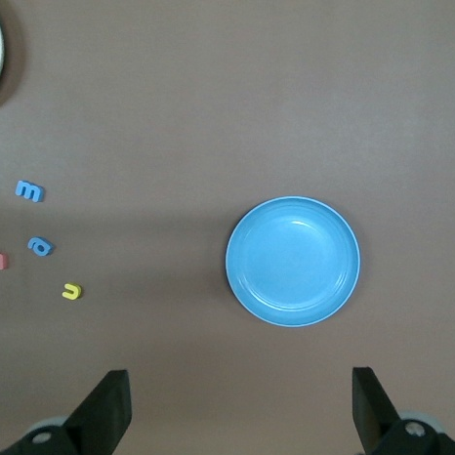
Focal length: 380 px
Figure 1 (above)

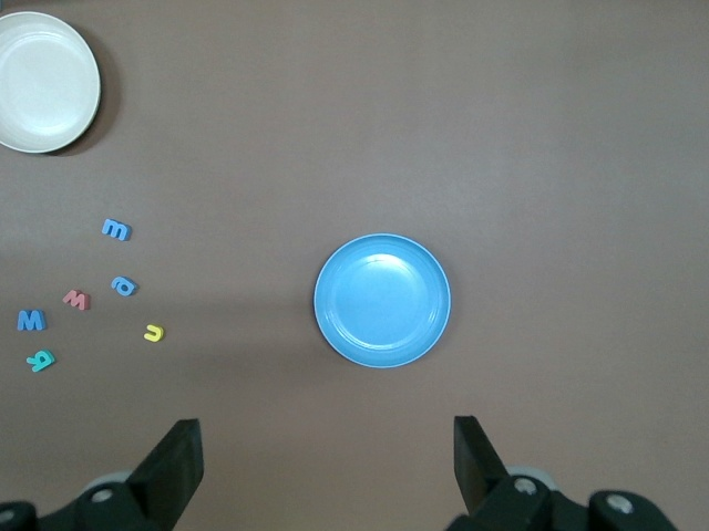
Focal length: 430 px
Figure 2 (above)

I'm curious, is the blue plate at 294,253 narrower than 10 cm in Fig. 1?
no
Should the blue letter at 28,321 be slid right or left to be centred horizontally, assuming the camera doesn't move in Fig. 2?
right
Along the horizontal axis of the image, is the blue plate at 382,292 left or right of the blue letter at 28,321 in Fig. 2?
right
